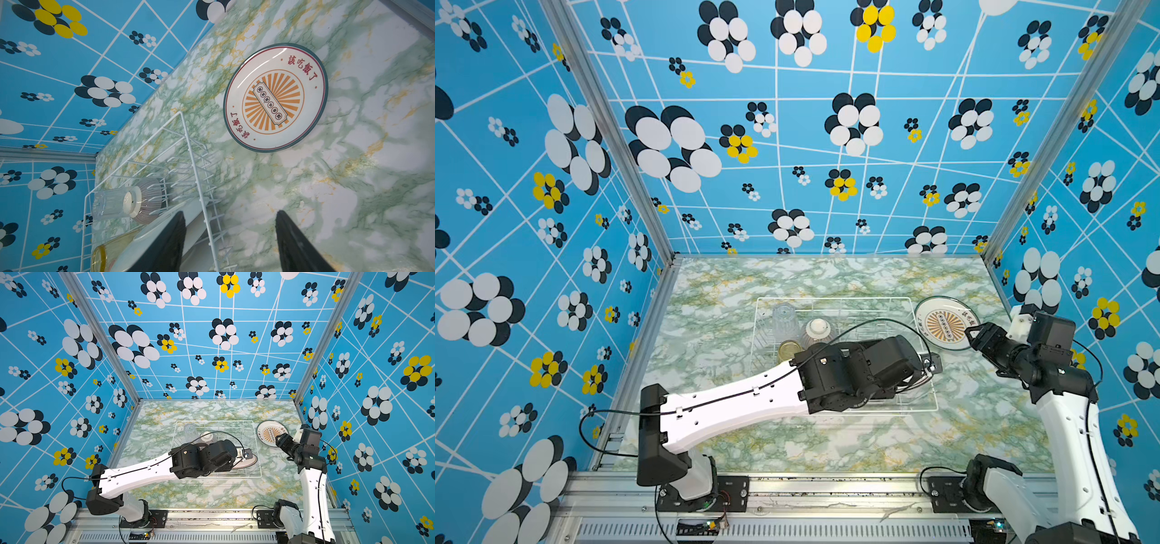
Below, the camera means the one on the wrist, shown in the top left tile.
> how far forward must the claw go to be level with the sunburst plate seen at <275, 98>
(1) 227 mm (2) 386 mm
1
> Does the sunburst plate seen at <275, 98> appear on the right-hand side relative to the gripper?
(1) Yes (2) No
1
